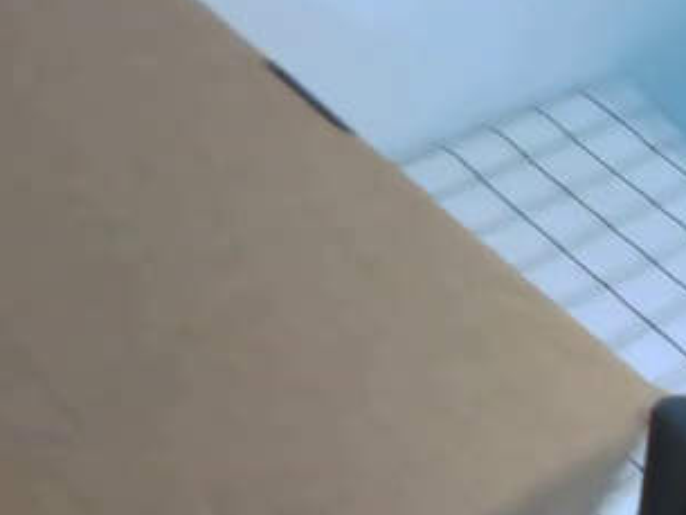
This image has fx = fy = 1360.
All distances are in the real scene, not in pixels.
Input: Between the spot at (23, 246) and the spot at (127, 142), how far is it? Roughly is fine.
Output: 59 mm
Input: between the spot at (372, 462) and the spot at (127, 142) which is further from camera
Output: the spot at (127, 142)
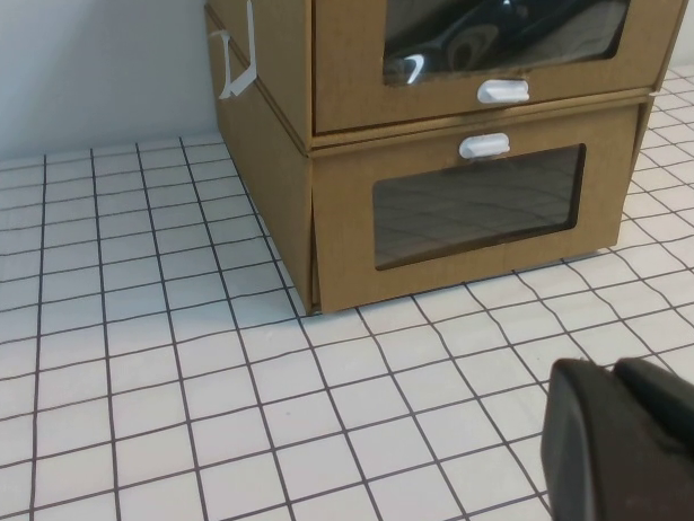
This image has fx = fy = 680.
Input: Between the spot at (59, 193) and the spot at (559, 264), how far is it? Roughly is fine.
Output: 467 mm
Input: between the spot at (59, 193) and the spot at (564, 291) which is further from camera
Output: the spot at (59, 193)
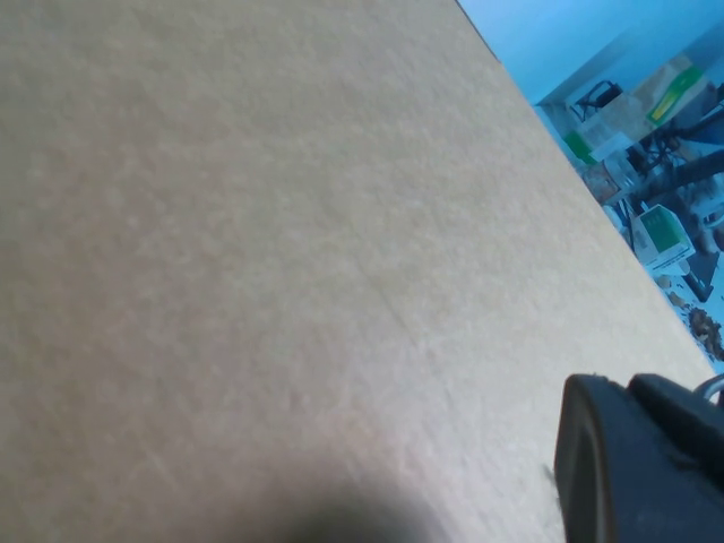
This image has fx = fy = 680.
Input: Between the spot at (226, 93) and the spot at (622, 511), how far is it? Roughly is fine.
Output: 148 mm
Input: between the spot at (690, 117) and the spot at (226, 93) which is further from camera
Output: the spot at (690, 117)
